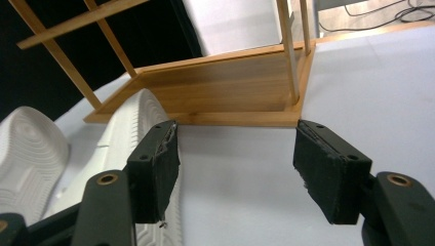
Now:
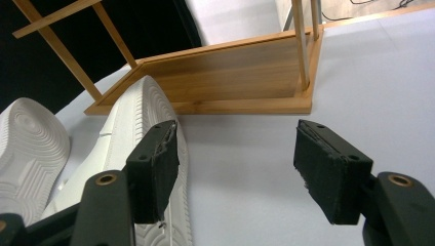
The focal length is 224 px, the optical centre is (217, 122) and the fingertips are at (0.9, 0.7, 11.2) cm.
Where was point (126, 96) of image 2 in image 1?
[125, 106]
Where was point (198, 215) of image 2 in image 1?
[189, 224]
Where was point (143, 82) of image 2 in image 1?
[140, 95]
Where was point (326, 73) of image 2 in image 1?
[316, 88]
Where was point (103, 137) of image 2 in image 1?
[101, 146]
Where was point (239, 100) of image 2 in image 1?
[233, 113]
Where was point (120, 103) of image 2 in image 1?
[119, 112]
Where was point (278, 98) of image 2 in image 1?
[269, 112]
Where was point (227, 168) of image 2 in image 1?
[219, 179]
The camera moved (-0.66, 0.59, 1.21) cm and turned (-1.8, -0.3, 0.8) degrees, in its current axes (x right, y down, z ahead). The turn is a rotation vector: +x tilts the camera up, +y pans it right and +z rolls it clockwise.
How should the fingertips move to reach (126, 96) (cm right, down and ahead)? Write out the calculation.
Same point in image 1: (125, 106)
Lens distortion: small
Without the rotation = (125, 106) rotated by (1.8, 0.3, -0.8) degrees = (126, 100)
Parallax in y = 100 - 96 = 4 px, too small to triangulate
Depth: about 22.0 cm
Right of the camera = (x - centre x) * depth / focal length = (126 - 217) * 22.0 / 224 = -8.9 cm
Down from the camera = (y - centre y) * depth / focal length = (96 - 122) * 22.0 / 224 = -2.6 cm
Offset = (right, down, depth) - fingertips = (-8.9, -2.6, 22.0) - (0.9, 0.7, 11.2) = (-9.8, -3.3, 10.8) cm
Between the fingers? no
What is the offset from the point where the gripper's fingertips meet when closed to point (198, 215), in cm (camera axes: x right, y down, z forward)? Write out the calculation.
Same point in image 1: (189, 224)
Lens distortion: small
Without the rotation = (189, 224) rotated by (1.8, 0.3, -0.8) degrees = (192, 216)
Parallax in x = 192 - 198 = -6 px, too small to triangulate
Depth: about 21.5 cm
Right of the camera = (x - centre x) * depth / focal length = (198 - 217) * 21.5 / 224 = -1.8 cm
Down from the camera = (y - centre y) * depth / focal length = (215 - 122) * 21.5 / 224 = 8.9 cm
Offset = (right, down, depth) - fingertips = (-1.8, 8.9, 21.5) - (0.9, 0.7, 11.2) = (-2.7, 8.2, 10.3) cm
Between the fingers? no
